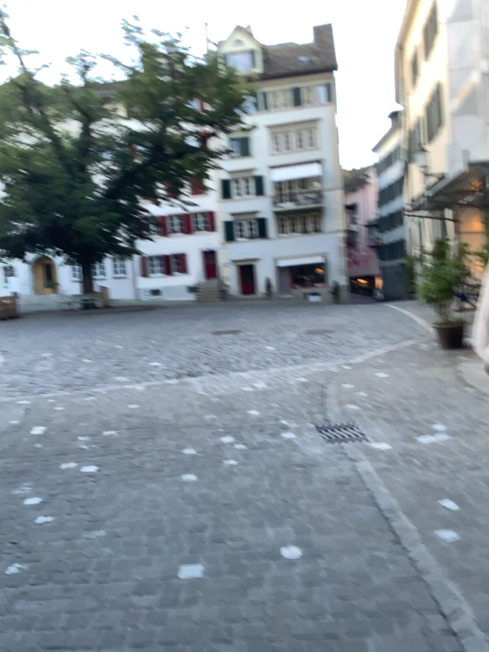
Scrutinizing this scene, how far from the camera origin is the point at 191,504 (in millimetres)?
3203

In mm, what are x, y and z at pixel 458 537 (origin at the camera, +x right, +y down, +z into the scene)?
(1054, 1072, 2639)

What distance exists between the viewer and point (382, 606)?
2.12 metres

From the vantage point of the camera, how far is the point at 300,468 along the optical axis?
3711 millimetres

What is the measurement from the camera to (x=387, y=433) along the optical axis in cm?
428

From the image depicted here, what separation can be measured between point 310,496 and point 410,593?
1078 millimetres

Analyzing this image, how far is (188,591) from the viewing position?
2.30 metres

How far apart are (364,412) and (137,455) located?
2.05 metres

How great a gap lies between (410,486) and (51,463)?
2.60 metres

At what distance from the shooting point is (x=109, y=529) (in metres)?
2.92

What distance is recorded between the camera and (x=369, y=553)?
255cm

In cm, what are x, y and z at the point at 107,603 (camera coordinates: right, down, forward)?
(-57, 119, 224)

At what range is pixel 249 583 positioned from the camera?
7.63ft

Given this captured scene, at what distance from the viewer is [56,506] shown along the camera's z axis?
129 inches

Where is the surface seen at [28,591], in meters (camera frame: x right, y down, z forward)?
(-0.94, 1.19, 2.36)
